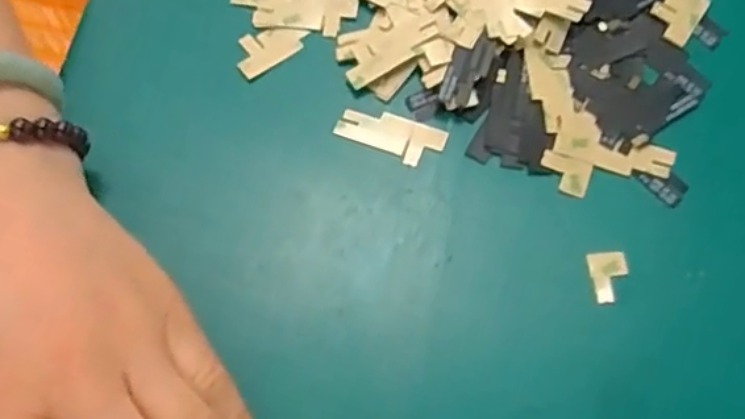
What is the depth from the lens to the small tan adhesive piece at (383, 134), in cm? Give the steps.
Edge pixels: (340, 116), (443, 150)
Real span across the view ≈ 4.1 cm
Span in pixels = sqrt((443 - 340)^2 + (150 - 116)^2) = 108 px
Focal length ≈ 750 px
Depth = focal length * real span / span in pixels = 750 * 4.1 / 108 = 28.5 cm
